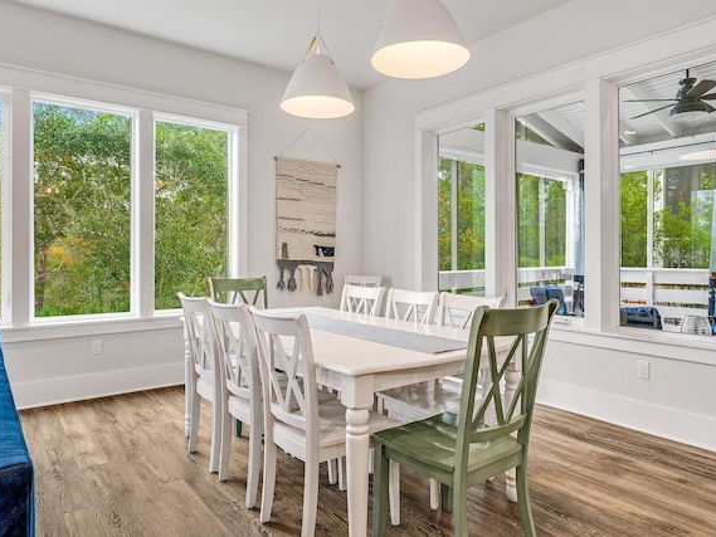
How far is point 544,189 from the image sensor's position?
13.1 feet

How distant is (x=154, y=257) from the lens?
433 centimetres

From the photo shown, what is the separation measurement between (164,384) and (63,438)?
1.20 metres

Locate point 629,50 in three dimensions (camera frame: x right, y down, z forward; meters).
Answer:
(1.73, -1.39, 3.22)

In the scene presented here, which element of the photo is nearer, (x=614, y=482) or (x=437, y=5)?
(x=437, y=5)

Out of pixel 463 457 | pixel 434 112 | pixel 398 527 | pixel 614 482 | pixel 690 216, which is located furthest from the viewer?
pixel 434 112

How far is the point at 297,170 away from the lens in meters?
5.09

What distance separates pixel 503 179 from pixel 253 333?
9.21 feet

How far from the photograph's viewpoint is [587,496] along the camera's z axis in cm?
234

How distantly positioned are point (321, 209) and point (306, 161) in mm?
503

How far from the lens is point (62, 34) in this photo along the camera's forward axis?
12.7 feet

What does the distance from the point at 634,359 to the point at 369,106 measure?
3617 mm

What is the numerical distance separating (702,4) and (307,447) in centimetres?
323

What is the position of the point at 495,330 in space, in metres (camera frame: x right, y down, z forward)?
(0.43, 0.19, 1.60)

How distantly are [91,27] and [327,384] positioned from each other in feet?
12.0

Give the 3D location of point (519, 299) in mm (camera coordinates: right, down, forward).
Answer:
(1331, 260, 4190)

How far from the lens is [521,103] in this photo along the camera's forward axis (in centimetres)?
396

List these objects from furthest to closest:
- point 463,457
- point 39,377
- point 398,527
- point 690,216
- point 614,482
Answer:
point 39,377, point 690,216, point 614,482, point 398,527, point 463,457

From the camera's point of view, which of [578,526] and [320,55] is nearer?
[578,526]

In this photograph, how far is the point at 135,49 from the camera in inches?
165

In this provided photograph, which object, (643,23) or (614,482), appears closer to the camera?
(614,482)

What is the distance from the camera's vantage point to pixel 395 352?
2.08 metres

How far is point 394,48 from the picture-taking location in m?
2.36
